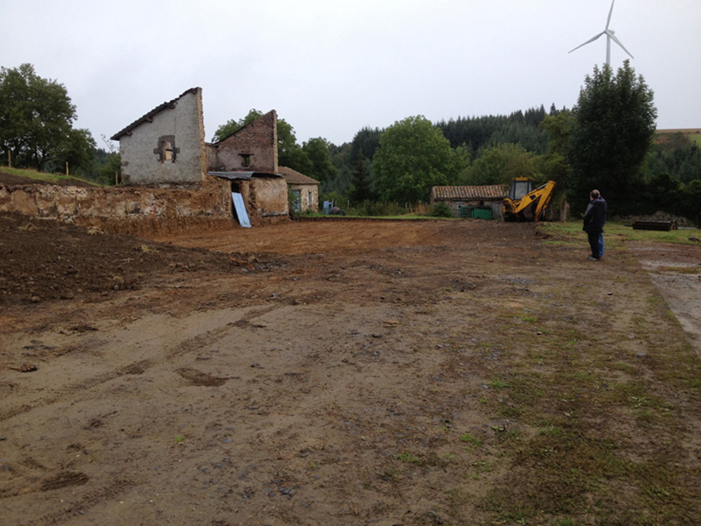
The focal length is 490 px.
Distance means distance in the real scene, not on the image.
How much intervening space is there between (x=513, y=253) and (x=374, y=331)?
28.4 feet

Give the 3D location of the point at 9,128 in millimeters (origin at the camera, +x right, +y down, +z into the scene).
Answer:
(-25935, -10228, 37250)

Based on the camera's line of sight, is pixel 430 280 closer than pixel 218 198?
Yes

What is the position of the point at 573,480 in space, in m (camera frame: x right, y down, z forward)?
(1.28, 1.25, 2.82)

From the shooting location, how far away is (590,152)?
85.7 feet

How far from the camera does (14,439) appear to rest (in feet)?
10.7

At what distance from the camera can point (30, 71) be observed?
38.7 metres

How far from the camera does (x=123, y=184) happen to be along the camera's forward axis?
89.5 ft

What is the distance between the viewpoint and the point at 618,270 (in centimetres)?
1004

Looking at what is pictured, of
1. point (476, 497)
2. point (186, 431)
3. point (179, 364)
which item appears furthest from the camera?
point (179, 364)

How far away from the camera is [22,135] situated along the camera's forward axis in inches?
1479

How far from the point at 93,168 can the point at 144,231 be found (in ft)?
109

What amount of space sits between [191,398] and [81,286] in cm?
478

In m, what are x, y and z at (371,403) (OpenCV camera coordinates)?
(0.17, 1.11, 3.87)

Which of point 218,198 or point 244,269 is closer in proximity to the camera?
point 244,269

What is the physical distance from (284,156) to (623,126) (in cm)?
3868

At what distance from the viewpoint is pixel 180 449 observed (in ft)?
10.4

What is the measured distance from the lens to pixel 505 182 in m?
55.8

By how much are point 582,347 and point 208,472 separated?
13.3ft

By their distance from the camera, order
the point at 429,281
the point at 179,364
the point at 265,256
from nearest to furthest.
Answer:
the point at 179,364
the point at 429,281
the point at 265,256

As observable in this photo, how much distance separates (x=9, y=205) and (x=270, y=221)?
653 inches

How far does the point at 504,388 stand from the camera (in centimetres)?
411

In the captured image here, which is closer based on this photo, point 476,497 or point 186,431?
point 476,497
